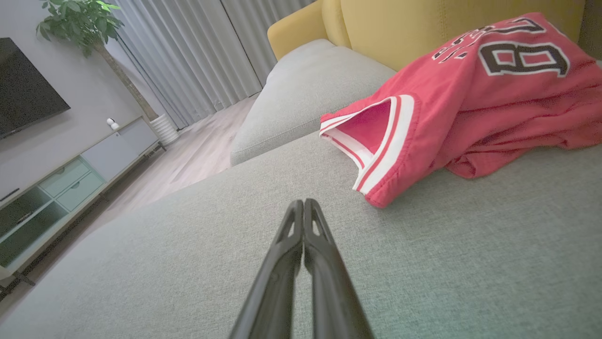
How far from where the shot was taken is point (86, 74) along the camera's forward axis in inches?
102.51

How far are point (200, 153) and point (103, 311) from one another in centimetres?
214.5

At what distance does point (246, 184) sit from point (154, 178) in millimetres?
2304

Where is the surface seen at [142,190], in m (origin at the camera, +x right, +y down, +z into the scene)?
(-1.437, 0.020, 2.072)

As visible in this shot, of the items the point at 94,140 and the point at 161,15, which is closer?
the point at 94,140

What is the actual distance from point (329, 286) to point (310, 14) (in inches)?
116.44

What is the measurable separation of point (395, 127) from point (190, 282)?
0.804 ft

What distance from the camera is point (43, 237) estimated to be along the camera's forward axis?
1652 mm

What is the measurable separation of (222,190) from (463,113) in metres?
0.329

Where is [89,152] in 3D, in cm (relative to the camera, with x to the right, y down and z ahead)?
(-197.8, -33.1, 210.4)

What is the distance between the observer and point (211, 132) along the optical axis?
2780mm

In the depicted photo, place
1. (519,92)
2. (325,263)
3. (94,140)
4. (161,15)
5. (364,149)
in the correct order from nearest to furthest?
(325,263), (519,92), (364,149), (94,140), (161,15)

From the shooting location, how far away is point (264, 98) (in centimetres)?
99.4

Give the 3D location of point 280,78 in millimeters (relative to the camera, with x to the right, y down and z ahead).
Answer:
(-114, -585, 1232)

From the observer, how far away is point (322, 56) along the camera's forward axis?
1248 mm

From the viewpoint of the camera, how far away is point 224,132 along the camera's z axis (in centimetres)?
249.4

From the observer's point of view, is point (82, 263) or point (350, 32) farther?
point (350, 32)

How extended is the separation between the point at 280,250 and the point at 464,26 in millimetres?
600

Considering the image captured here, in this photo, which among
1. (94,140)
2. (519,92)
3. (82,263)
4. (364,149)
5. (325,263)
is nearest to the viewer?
(325,263)

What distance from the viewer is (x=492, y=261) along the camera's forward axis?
14.7cm

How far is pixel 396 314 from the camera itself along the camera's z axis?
147mm

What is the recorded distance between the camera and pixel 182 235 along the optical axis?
1.026 ft

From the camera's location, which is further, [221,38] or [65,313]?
[221,38]
